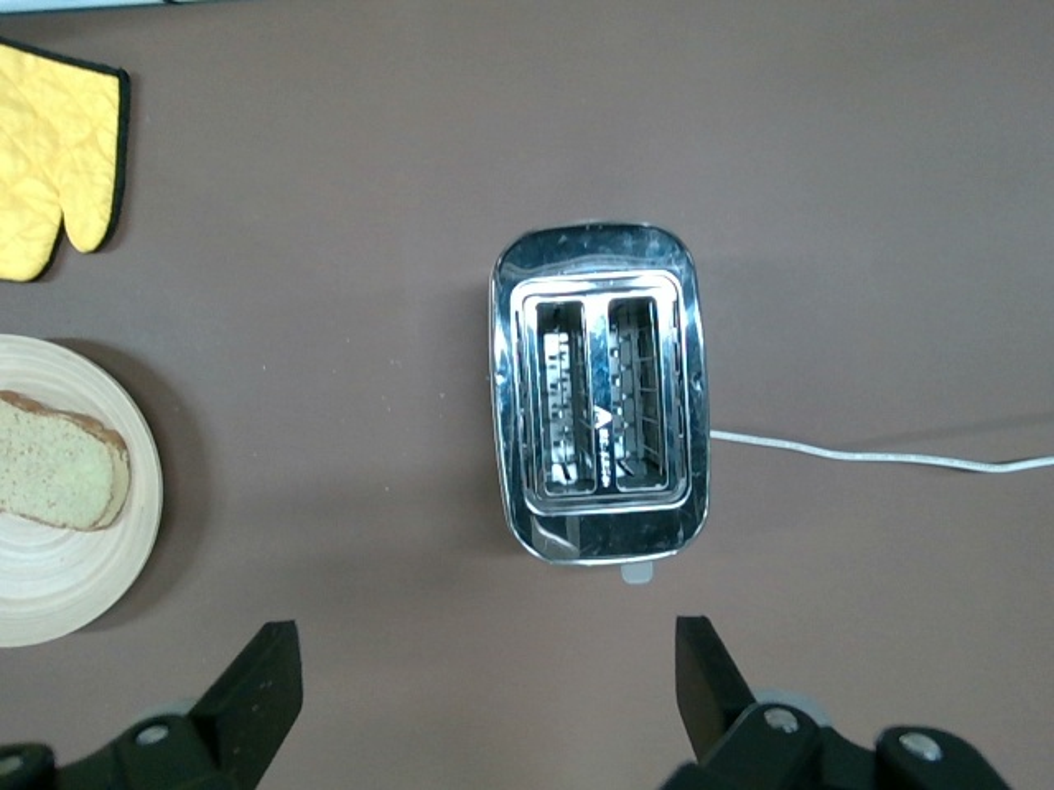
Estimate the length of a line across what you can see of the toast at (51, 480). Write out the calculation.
Physical size ≈ 11.6 cm
Edge pixels: (38, 523), (73, 413)
Apparent size = √((73 − 38)² + (523 − 413)²) = 115 px
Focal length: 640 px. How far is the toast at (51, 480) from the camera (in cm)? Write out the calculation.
Depth = focal length × physical size / apparent size = 640 × 11.6 / 115 = 64.6 cm
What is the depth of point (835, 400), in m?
0.634
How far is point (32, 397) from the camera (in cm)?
61.9
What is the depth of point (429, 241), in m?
0.633
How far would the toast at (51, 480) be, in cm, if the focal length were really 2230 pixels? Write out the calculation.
Depth = focal length × physical size / apparent size = 2230 × 11.6 / 115 = 224.9 cm
